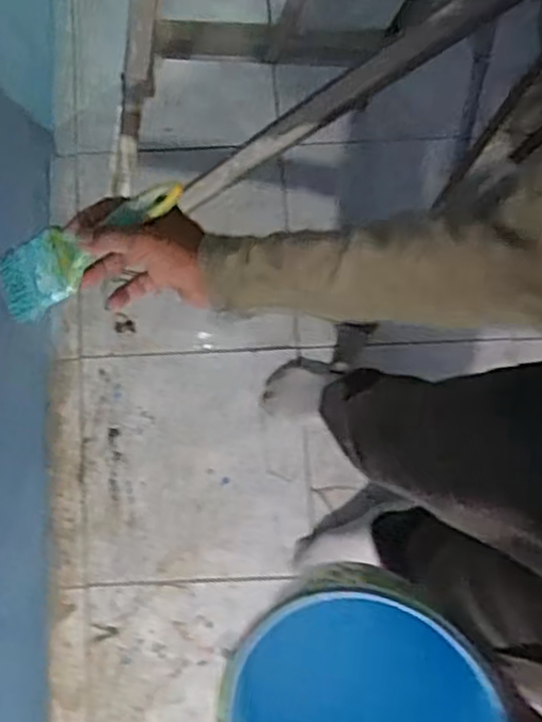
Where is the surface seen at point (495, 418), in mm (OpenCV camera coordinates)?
(192, 48, 694)

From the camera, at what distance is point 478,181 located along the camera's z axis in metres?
0.74

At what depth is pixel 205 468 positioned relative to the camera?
1.33 m

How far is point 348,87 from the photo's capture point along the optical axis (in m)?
0.66

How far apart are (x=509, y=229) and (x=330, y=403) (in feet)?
2.31

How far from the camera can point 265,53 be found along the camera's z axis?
119.3cm

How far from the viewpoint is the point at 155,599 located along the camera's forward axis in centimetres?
128.9

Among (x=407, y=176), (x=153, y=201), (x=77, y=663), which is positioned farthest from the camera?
(x=407, y=176)

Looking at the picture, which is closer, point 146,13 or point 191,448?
point 146,13

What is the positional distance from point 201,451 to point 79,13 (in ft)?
2.87

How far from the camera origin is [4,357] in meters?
1.25

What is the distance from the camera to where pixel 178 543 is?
130.9 centimetres

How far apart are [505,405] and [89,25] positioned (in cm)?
111.1

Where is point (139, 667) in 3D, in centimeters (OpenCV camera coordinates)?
(-23.1, 51.4, 126.7)

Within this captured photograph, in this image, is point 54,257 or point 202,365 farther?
point 202,365

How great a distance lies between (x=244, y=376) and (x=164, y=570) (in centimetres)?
36.7

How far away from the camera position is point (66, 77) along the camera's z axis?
133.1cm

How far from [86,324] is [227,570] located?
0.50m

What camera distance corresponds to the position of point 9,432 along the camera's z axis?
4.044 feet

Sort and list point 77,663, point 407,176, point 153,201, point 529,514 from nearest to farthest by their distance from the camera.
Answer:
point 153,201 → point 529,514 → point 77,663 → point 407,176

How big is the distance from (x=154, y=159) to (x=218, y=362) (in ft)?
1.35

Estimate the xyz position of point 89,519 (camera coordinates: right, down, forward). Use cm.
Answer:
(-32.6, 27.8, 128.2)

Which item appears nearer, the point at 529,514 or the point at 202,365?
the point at 529,514
